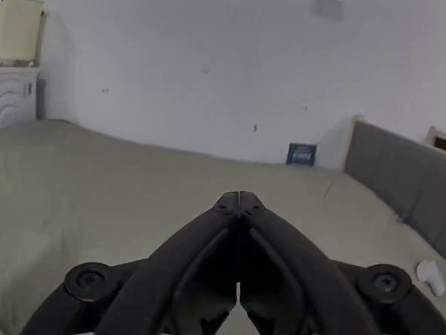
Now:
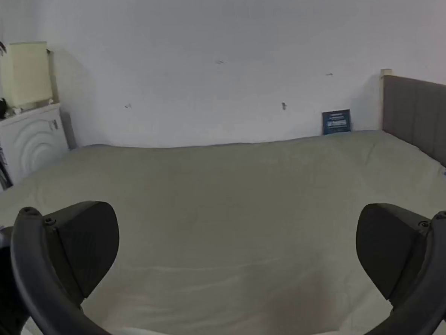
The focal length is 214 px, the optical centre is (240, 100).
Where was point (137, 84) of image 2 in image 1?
[119, 71]
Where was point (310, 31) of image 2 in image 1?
[297, 64]
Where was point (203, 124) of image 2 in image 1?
[173, 127]
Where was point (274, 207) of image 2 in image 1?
hidden
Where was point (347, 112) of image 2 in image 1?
[314, 148]
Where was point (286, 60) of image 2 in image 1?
[268, 86]
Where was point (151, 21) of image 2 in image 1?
[150, 15]
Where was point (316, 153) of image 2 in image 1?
[277, 179]
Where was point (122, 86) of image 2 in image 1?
[104, 69]
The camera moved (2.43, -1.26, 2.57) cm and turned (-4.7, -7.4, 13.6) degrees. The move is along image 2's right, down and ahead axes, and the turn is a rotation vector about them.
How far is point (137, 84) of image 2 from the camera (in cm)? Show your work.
Match in image 1: (119, 71)
Lens distortion: too large to triangulate
Depth by eye ≈ 126.2 cm
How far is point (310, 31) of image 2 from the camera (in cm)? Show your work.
Match in image 1: (297, 64)
Lens distortion: too large to triangulate
Depth by eye ≈ 113.0 cm
